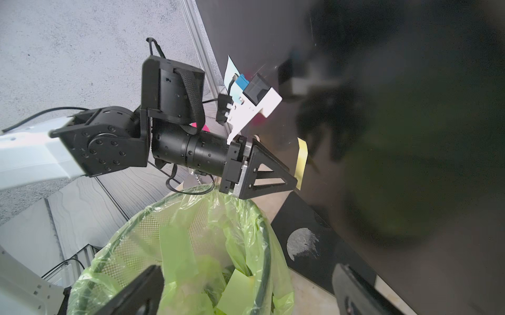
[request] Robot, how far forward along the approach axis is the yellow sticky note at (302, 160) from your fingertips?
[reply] It's 6.8 in.
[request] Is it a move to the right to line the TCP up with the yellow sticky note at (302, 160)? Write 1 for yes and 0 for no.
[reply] 1
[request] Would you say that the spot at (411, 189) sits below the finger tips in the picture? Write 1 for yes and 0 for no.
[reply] 0.
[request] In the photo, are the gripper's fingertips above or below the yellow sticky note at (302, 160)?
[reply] The gripper's fingertips appear below the yellow sticky note at (302, 160) in the photo.
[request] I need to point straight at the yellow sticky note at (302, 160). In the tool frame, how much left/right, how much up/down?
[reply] Move 3.0 in right and 0.9 in down.
